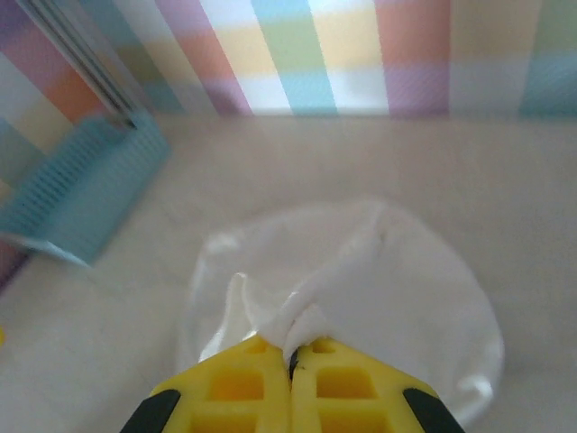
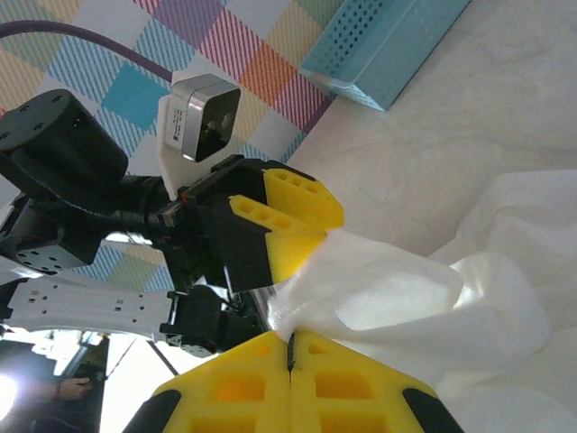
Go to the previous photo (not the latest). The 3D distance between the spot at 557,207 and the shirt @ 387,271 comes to 0.19 m.
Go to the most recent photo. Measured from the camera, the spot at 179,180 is 0.22 m away.
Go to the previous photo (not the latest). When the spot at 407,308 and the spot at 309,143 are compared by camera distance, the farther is the spot at 309,143.
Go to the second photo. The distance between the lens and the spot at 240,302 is 0.61 m.
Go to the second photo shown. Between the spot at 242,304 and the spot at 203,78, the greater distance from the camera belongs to the spot at 242,304.
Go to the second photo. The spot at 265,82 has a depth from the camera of 0.68 m.
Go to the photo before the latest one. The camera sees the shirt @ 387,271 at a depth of 0.39 m.
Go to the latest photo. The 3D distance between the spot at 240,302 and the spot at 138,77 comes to 0.43 m.
